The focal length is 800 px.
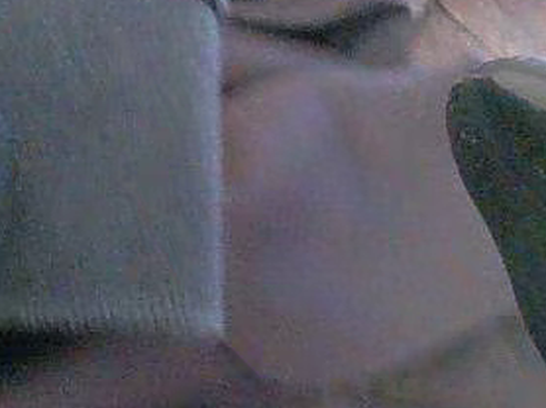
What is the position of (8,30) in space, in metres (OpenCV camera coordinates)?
(-0.039, -0.026, 0.114)

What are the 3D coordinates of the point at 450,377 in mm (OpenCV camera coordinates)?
(32, 32, 158)

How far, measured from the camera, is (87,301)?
0.101 metres

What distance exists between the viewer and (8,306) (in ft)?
0.320

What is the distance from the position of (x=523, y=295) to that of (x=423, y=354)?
0.196 ft

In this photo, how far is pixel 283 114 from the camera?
15.1cm

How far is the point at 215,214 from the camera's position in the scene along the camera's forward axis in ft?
0.373

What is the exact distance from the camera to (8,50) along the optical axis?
112 millimetres

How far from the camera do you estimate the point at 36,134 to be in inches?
4.27

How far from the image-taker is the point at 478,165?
105 mm

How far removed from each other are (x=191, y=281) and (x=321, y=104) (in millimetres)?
56

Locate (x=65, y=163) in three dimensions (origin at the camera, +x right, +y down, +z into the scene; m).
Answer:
(-0.029, -0.006, 0.108)

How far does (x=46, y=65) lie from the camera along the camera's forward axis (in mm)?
113

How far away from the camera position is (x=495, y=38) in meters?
0.899

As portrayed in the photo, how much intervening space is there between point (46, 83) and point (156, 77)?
1.6 centimetres
